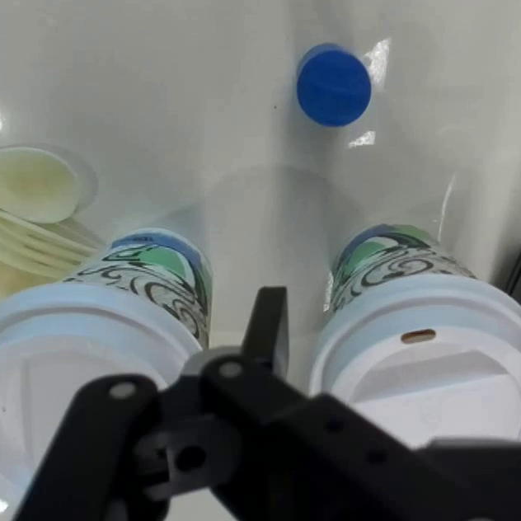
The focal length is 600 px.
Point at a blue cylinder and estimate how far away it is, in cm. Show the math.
Pixel: (334, 89)
Edge pixels: (328, 127), (339, 46)
Apparent size = sqrt((339 - 328)^2 + (127 - 46)^2) = 82 px
Real size ≈ 3.1 cm
Distance = focal length * real size / apparent size = 600 * 3.1 / 82 = 22.7 cm
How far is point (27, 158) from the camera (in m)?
0.291
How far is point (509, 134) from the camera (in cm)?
30.8
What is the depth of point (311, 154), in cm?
30.5
